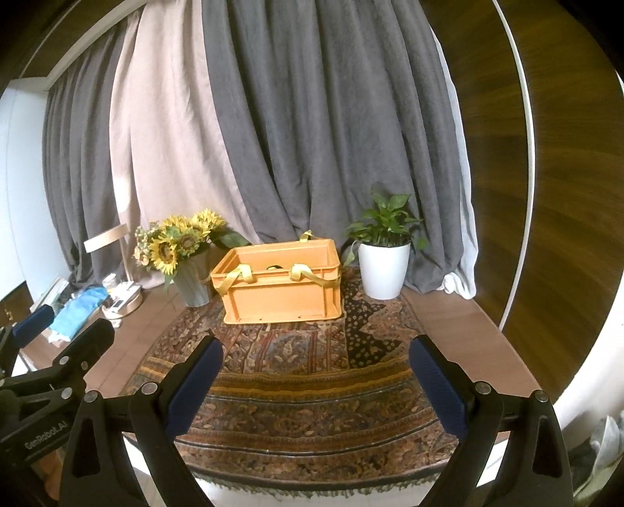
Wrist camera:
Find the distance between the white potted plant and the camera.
57.3 cm.

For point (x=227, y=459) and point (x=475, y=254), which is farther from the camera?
Point (x=475, y=254).

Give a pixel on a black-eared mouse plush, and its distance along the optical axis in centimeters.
Not in frame.

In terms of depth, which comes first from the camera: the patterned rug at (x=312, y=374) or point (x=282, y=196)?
The patterned rug at (x=312, y=374).

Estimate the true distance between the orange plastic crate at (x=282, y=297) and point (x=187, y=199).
48.9 cm.

